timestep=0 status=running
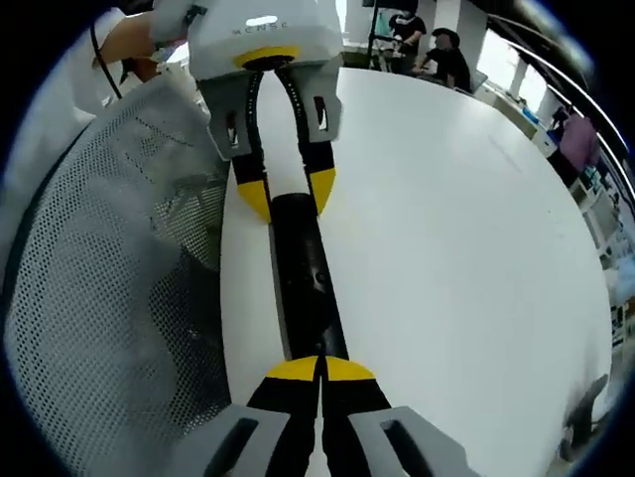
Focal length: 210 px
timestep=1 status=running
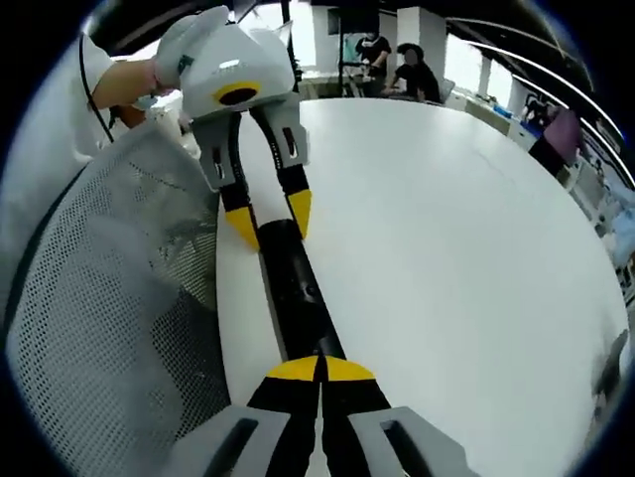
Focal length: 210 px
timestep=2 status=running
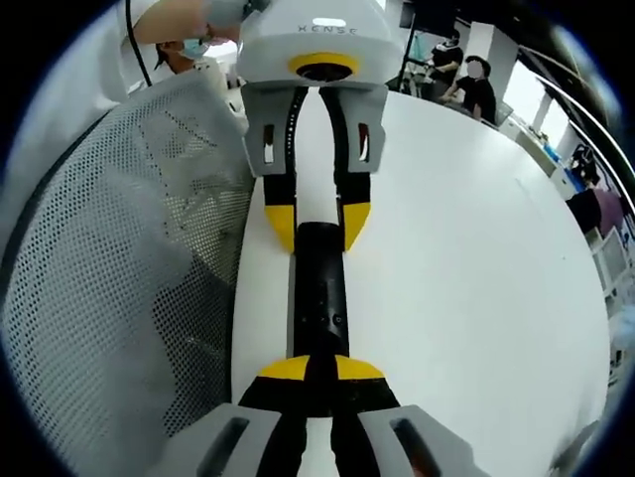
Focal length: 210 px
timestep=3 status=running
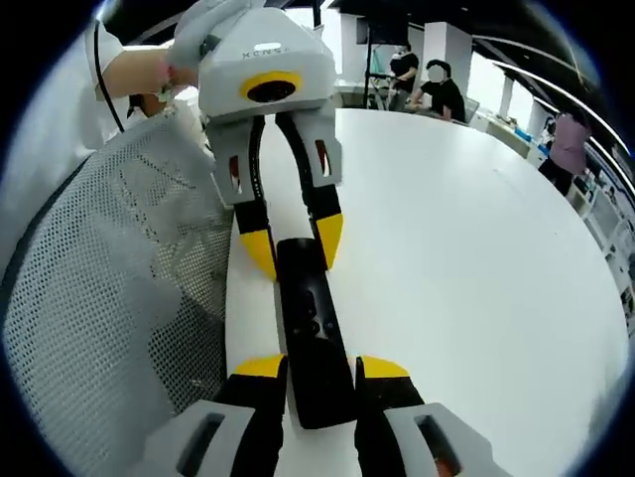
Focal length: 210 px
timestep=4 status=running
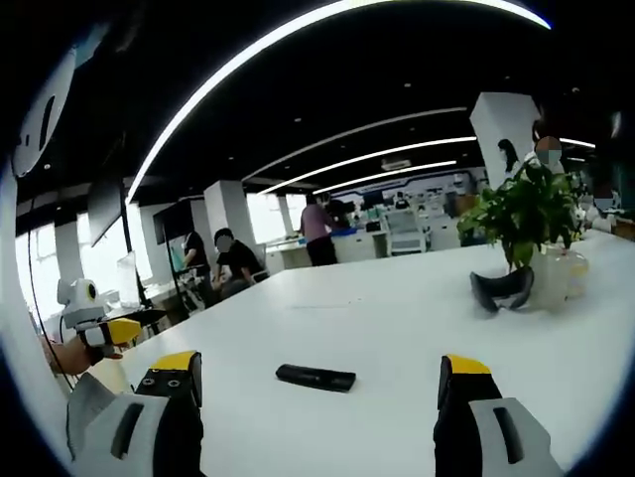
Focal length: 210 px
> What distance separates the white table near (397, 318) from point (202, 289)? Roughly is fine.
Around 2213 mm
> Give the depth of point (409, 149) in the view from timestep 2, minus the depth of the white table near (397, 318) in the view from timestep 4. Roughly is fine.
-171 mm
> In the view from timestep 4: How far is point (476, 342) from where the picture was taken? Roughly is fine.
Around 281 mm
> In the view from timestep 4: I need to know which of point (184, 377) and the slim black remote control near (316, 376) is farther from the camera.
The slim black remote control near (316, 376)
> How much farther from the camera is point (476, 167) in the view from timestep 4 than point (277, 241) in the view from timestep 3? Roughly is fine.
3150 mm
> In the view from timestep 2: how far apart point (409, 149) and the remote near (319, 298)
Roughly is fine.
Around 298 mm
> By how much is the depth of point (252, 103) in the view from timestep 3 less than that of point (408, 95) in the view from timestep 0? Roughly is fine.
295 mm
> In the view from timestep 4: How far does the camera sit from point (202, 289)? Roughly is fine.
Around 2070 mm
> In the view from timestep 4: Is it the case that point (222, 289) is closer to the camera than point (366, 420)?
No
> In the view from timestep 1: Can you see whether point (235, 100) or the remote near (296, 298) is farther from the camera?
The remote near (296, 298)
